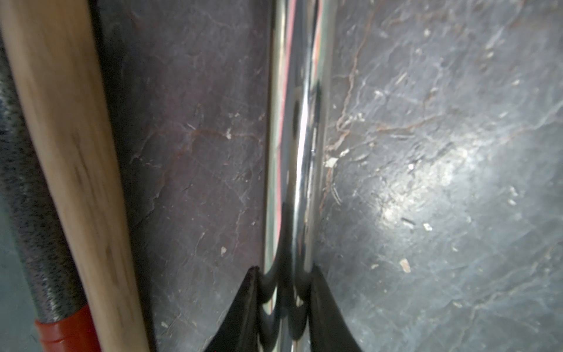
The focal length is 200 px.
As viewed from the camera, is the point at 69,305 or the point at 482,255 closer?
the point at 482,255

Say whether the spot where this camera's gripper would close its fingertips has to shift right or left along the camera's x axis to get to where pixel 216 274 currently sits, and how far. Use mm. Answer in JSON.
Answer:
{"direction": "left", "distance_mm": 37}

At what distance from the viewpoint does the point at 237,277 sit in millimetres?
106

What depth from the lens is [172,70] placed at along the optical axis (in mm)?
89

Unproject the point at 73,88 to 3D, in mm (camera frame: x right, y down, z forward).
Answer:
(-82, -30, 77)

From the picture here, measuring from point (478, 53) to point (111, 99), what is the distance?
0.16 metres

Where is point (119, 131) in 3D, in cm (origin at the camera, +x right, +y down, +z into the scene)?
(-8.4, -1.9, 10.0)

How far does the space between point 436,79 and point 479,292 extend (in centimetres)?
8.6

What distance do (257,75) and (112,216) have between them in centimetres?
9.4

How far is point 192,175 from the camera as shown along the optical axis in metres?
0.10

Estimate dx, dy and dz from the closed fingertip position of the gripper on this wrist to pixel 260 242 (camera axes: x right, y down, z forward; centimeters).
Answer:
(-1.2, -1.7, 0.3)

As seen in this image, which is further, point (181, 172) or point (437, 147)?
point (181, 172)

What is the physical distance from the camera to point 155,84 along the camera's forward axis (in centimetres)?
9.2

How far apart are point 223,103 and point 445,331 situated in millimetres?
141

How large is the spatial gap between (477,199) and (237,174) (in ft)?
0.33

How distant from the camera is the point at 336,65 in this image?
7.7 cm

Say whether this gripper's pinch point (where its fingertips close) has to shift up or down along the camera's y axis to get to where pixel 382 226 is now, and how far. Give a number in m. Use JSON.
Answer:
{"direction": "up", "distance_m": 0.028}

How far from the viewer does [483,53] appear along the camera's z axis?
6.8 centimetres

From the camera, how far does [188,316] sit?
118mm

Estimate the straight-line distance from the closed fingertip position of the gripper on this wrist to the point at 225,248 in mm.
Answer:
34

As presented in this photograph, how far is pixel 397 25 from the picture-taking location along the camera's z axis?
0.231 ft

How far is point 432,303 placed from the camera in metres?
0.09

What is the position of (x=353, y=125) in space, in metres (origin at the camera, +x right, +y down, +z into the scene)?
(0.028, -0.018, 0.080)

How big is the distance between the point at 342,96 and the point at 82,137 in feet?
0.35

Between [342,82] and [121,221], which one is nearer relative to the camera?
[342,82]
